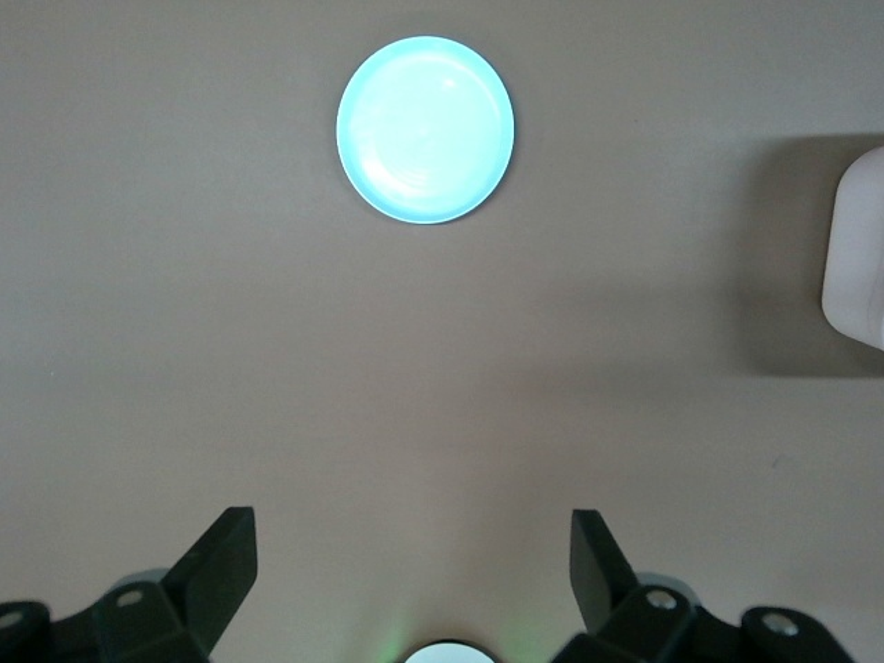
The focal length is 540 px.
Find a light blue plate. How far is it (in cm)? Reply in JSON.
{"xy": [426, 129], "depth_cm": 56.2}
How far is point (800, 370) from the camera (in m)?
0.60
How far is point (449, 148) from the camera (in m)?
0.56
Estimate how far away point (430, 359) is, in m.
0.62
